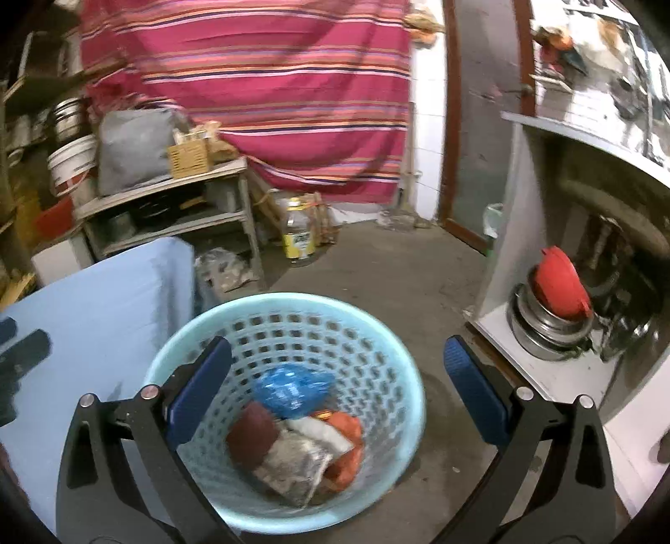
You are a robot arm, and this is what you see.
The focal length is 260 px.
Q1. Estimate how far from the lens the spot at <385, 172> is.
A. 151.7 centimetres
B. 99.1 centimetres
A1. A

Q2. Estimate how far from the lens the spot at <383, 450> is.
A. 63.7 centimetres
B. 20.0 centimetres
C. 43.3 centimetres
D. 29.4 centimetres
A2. B

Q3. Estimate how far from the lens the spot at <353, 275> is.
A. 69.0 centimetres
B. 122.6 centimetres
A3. B

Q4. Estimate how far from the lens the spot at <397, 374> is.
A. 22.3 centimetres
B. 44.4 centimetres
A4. A

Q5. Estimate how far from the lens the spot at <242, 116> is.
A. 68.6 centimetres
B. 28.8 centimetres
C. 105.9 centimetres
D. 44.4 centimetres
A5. C

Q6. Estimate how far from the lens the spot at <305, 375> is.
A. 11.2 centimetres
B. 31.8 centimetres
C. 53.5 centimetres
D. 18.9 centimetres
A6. B

